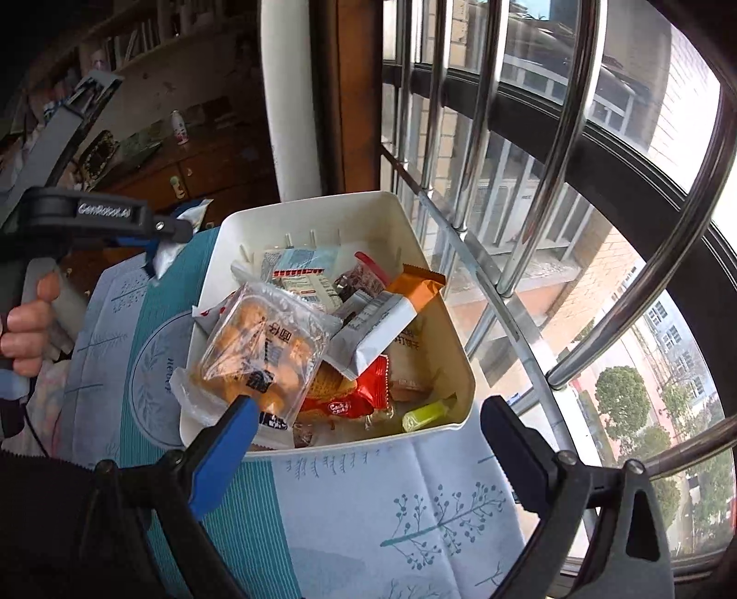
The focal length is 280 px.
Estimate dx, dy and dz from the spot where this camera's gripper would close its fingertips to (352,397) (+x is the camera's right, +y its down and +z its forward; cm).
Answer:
(-1.4, 2.5, 8.1)

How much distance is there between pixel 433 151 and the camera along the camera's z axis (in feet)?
1.19

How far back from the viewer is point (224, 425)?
0.08 metres

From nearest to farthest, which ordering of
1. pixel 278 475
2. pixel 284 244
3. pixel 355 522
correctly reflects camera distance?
pixel 355 522, pixel 278 475, pixel 284 244

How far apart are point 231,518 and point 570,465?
296 millimetres

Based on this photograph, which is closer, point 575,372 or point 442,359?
point 575,372

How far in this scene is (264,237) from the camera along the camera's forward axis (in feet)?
1.27

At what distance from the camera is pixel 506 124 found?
0.21 metres

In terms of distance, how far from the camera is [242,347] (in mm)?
181

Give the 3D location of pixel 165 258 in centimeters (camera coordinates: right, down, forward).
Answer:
(-15.3, -4.5, 16.8)

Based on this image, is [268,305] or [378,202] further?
[378,202]

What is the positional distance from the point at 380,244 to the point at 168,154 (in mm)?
899

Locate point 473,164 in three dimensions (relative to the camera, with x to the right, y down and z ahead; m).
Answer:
(0.121, -0.177, 0.276)

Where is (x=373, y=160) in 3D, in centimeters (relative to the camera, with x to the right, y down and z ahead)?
(1.0, -37.8, 60.3)

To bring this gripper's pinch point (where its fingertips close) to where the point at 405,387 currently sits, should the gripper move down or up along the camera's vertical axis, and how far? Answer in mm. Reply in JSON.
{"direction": "down", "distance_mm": 29}

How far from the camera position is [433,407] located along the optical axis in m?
0.23

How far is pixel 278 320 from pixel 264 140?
79.4cm

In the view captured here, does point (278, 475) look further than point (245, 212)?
No

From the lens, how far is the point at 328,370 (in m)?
0.22

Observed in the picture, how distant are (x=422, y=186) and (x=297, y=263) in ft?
0.79

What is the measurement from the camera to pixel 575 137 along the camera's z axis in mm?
134

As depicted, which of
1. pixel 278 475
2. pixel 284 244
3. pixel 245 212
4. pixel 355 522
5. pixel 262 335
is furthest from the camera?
pixel 284 244

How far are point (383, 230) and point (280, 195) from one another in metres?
0.39

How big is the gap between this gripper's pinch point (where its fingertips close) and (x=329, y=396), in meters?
0.09

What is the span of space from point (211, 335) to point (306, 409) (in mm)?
96

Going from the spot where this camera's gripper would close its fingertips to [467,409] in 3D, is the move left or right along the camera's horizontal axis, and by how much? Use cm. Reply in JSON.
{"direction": "right", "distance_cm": 8.1}

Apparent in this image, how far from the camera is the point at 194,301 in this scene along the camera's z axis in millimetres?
368
